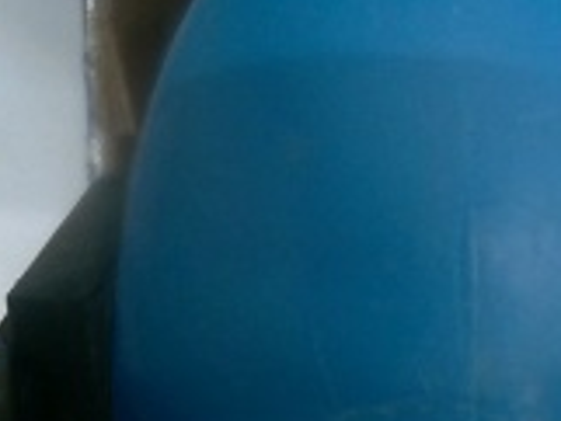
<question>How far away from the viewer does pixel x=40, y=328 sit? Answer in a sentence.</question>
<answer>Relative to the camera, pixel x=40, y=328 sits at a depth of 7.6 cm.</answer>
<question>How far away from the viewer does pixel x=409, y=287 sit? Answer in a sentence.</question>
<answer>Relative to the camera, pixel x=409, y=287 sits at a depth of 6.4 cm.</answer>
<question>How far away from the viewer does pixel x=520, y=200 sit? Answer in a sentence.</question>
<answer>Relative to the camera, pixel x=520, y=200 sits at a depth of 6.6 cm.</answer>
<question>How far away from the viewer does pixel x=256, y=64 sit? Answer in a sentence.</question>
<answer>Relative to the camera, pixel x=256, y=64 sits at a depth of 7.2 cm.</answer>
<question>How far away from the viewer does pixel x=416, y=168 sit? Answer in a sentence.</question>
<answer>Relative to the camera, pixel x=416, y=168 sits at a depth of 6.6 cm.</answer>
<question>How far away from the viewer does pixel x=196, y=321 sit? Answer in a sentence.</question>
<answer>Relative to the camera, pixel x=196, y=321 sits at a depth of 6.9 cm.</answer>
